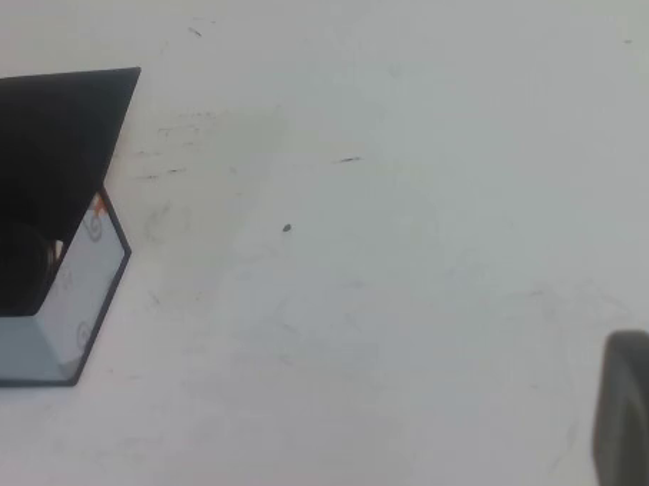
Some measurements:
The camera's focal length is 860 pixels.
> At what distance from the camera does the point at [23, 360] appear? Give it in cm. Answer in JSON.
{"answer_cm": 30.4}
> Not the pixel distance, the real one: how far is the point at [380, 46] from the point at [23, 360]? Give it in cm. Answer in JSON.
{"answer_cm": 23.3}
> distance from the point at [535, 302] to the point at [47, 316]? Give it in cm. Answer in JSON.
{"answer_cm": 16.8}
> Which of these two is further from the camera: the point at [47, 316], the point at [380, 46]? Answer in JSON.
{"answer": "point at [380, 46]"}
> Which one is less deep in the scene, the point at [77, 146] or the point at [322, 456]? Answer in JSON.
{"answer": "point at [322, 456]"}
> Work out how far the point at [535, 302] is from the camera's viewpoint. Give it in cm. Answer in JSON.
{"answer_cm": 30.2}
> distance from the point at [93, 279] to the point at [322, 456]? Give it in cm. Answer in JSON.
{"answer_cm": 11.6}
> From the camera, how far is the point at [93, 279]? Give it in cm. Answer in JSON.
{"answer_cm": 33.0}
